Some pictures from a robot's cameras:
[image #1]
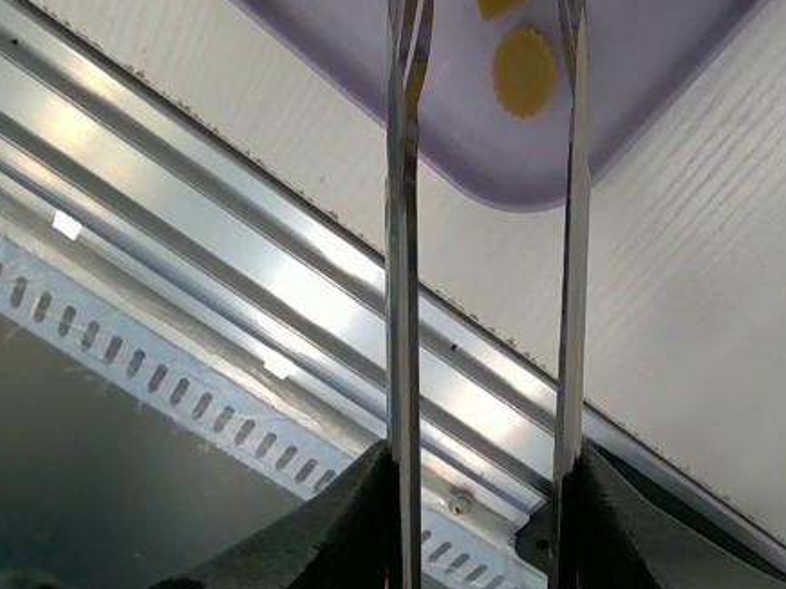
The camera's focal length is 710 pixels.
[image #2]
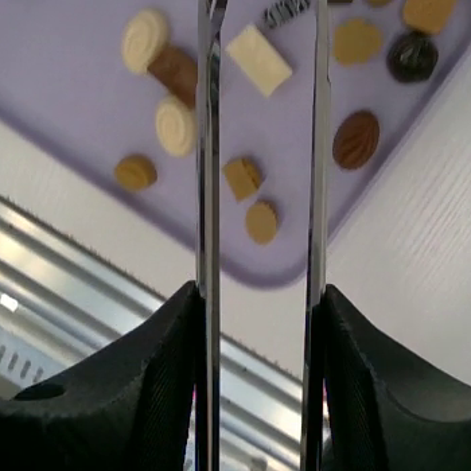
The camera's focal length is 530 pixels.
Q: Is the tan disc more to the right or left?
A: left
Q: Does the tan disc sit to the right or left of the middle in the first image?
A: right
